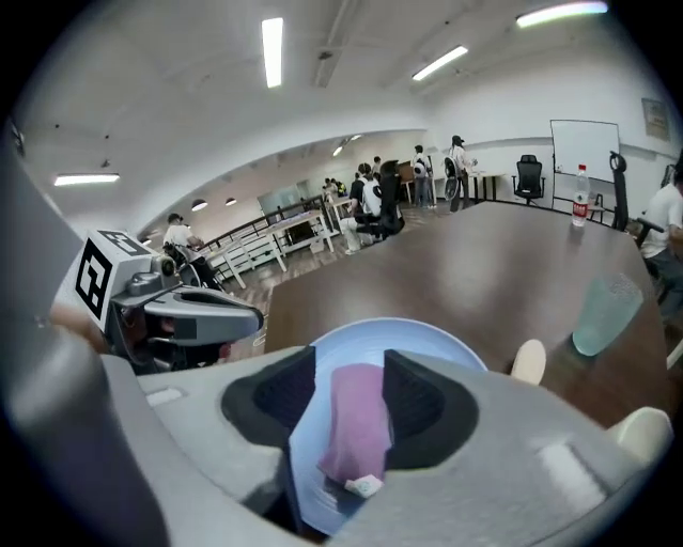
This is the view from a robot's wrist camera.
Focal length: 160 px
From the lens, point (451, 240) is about 44.1 cm away.
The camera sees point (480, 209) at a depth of 60.6 cm.
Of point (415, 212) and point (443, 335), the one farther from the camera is point (415, 212).
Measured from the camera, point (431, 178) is 432.0 cm away.
